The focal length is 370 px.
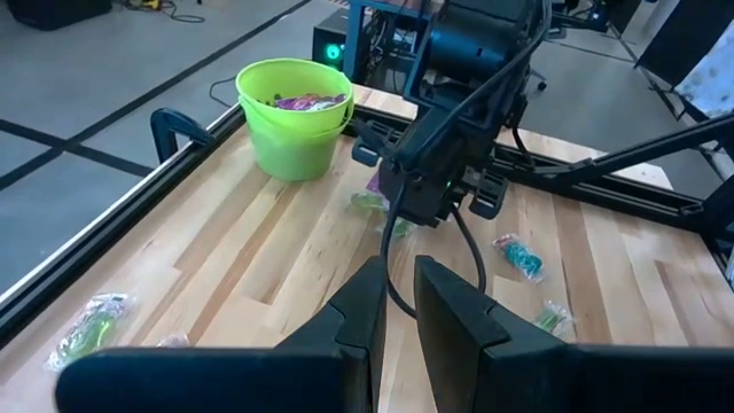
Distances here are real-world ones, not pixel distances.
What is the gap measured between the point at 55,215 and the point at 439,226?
1.67 meters

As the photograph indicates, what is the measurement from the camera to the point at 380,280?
87 millimetres

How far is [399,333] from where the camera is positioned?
14.50 inches

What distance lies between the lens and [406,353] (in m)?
0.35

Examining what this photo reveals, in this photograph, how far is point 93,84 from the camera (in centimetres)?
224.1

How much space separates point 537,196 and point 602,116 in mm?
3036

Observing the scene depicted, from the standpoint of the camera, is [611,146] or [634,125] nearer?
[611,146]

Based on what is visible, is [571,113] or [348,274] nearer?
[348,274]

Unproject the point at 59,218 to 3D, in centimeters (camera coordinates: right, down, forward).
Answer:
(-123.7, 3.6, 146.5)

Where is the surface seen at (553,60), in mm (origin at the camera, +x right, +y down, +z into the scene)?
(1908, -1548, 3822)

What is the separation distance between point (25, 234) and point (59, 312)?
1466mm

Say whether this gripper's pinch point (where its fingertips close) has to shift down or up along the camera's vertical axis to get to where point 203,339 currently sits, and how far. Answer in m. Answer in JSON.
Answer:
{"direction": "down", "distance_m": 0.098}

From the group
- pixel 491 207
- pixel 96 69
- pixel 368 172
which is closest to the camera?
pixel 491 207

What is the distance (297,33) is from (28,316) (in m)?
3.49

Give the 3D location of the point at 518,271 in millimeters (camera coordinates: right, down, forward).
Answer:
(182, 75, 450)

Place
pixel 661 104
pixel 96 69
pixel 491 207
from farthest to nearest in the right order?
pixel 661 104, pixel 96 69, pixel 491 207

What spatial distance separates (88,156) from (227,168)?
1716mm

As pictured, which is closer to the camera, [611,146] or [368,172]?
[368,172]

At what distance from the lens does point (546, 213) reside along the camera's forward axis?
53.9 centimetres

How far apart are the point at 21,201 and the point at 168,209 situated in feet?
5.22

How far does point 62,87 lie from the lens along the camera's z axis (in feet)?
7.12

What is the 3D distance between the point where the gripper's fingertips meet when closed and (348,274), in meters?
0.31

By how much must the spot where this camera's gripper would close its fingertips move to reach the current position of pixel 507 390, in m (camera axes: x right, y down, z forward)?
(0.009, 0.006, -0.059)

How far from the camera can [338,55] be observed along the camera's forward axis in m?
2.04

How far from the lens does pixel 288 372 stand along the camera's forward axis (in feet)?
0.12

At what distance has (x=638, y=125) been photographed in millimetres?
2973

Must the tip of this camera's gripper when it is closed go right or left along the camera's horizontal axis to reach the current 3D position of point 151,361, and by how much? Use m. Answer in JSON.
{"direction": "left", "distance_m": 0.031}
